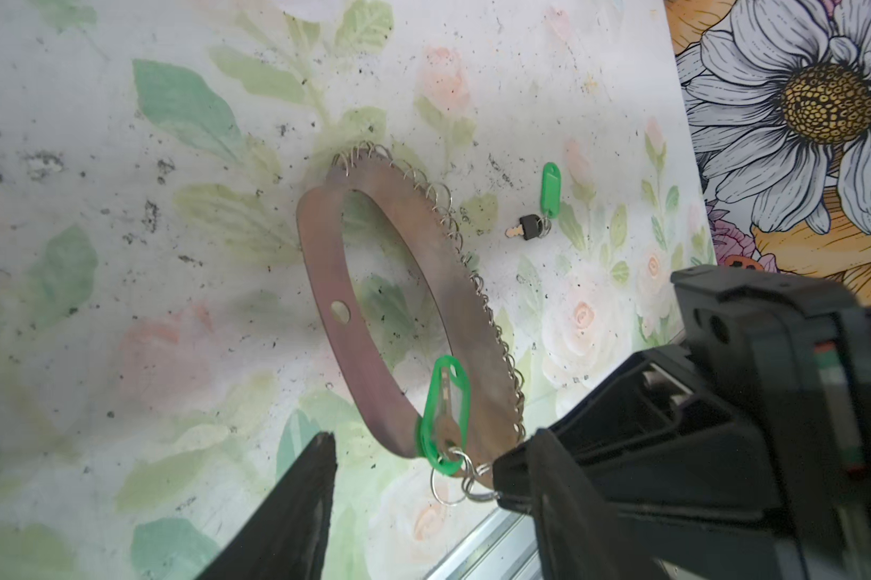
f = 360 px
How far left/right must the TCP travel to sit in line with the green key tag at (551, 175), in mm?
102 millimetres right
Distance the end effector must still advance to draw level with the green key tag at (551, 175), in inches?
approximately 9.9 inches
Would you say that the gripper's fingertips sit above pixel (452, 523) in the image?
yes
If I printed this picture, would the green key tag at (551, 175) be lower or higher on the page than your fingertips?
higher
